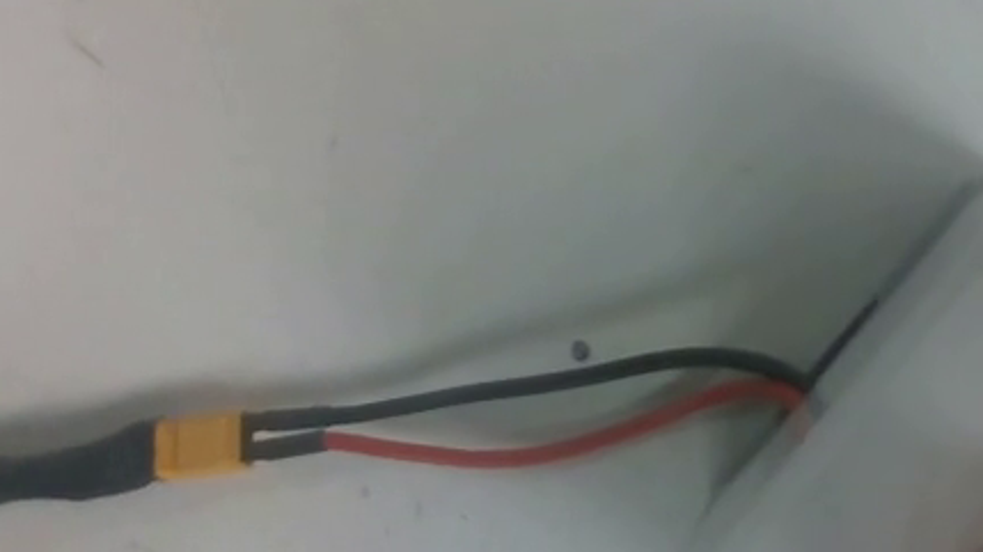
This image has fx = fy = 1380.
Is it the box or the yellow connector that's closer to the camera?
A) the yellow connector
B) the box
B
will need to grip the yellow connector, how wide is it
15 mm.
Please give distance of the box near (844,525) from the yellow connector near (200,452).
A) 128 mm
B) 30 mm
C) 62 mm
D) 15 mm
A
